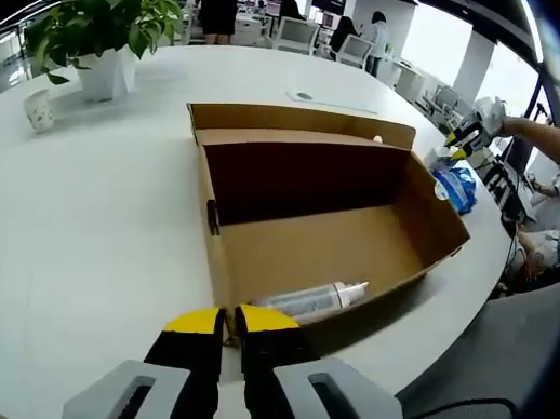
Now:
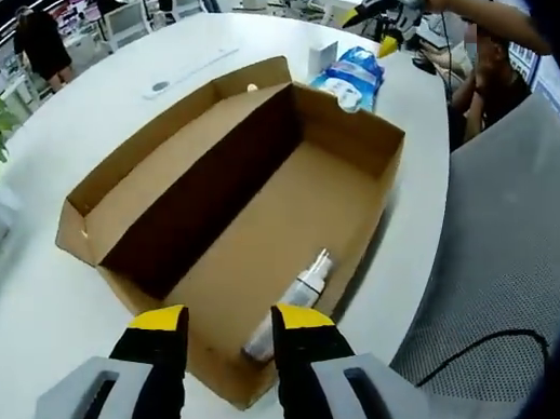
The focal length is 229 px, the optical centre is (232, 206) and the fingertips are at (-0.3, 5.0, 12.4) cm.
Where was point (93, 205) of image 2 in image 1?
[204, 127]
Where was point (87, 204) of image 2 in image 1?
[201, 121]
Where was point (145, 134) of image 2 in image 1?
[281, 112]
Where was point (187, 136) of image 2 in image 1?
[313, 135]
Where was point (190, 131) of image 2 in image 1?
[315, 135]
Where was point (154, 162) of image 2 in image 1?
[277, 132]
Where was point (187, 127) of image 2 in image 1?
[314, 133]
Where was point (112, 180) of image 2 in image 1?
[233, 123]
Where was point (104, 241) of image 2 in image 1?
[211, 139]
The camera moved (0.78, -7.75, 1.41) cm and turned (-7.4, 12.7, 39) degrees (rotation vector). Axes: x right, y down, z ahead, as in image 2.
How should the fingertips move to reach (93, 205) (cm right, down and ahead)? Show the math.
In image 1: (204, 127)
Lens distortion: large, but it mostly cancels out here
Without the rotation = (204, 127) rotated by (7.4, -12.7, -39) degrees = (90, 145)
Parallax in y = 145 - 205 = -60 px
Pixels from centre = 145 - 206 = -61 px
Depth = (focal length * move down - pixels from centre * move ahead) / parallax = (229 * (-7.75) - (-61) * 1.41) / (-60) = (-1774.75 - (-86.01)) / (-60) = -1688.74 / (-60) = 28.1 cm
Right of the camera: about -19.6 cm
Down from the camera: about -0.1 cm
From the fingertips = (right, down, depth) - fingertips = (-19.6, -0.1, 28.1) - (-0.3, 5.0, 12.4) = (-19.3, -5.1, 15.7) cm
Between the fingers? no
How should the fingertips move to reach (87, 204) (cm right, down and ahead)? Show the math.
In image 1: (201, 121)
Lens distortion: large, but it mostly cancels out here
Without the rotation = (201, 121) rotated by (7.4, -12.7, -39) degrees = (82, 142)
Parallax in y = 142 - 204 = -62 px
Pixels from centre = 142 - 206 = -64 px
Depth = (focal length * move down - pixels from centre * move ahead) / parallax = (229 * (-7.75) - (-64) * 1.41) / (-62) = (-1774.75 - (-90.24)) / (-62) = -1684.51 / (-62) = 27.2 cm
Right of the camera: about -20.2 cm
Down from the camera: about -0.3 cm
From the fingertips = (right, down, depth) - fingertips = (-20.2, -0.3, 27.2) - (-0.3, 5.0, 12.4) = (-19.9, -5.3, 14.8) cm
Between the fingers? no
